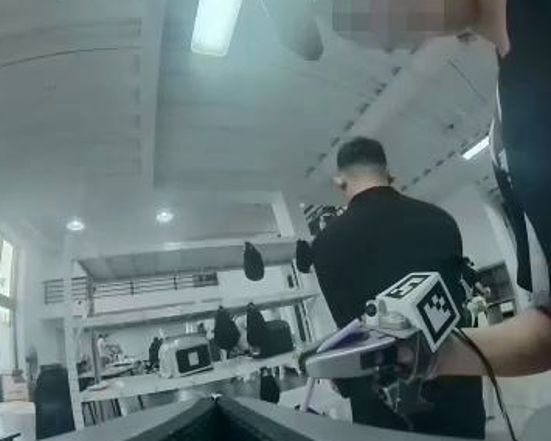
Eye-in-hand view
The surface at (27, 191) from the surface at (284, 81), distance, in centimetres?
around 254 cm
Work out how far the surface at (224, 75) is from the surface at (103, 93). Report lengths in centimetres.
around 84 cm
Depth-wise, which is further back, the surface at (284, 81) or the surface at (103, 93)?
the surface at (284, 81)
Seen from the camera, which is farther off, the surface at (325, 109) or the surface at (120, 137)?
the surface at (325, 109)
distance from camera to the surface at (6, 416), in centimetres?
around 128 cm
